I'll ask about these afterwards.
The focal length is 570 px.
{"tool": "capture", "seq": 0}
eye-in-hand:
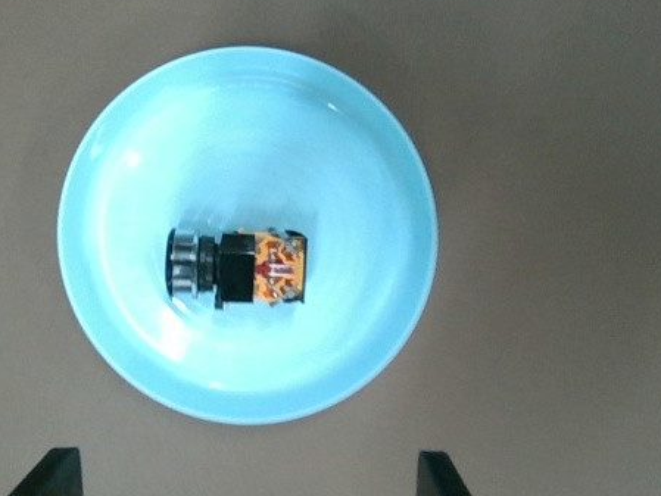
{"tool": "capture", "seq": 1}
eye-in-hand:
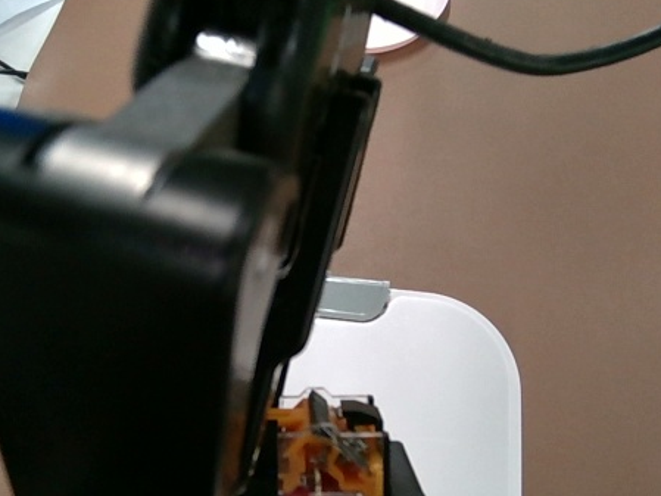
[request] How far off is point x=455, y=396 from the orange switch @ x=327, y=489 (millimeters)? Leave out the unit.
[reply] 252
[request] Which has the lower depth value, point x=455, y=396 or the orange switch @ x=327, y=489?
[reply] orange switch @ x=327, y=489
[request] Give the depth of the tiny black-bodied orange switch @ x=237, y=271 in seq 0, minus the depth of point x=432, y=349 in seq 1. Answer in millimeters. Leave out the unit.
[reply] -111
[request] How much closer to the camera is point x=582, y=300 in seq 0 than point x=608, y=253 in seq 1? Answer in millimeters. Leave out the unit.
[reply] 232
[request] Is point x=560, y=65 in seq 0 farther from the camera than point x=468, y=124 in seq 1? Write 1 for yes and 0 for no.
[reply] 0
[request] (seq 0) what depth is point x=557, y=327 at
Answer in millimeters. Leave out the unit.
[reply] 320
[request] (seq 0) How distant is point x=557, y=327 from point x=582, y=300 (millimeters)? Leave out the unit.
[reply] 20
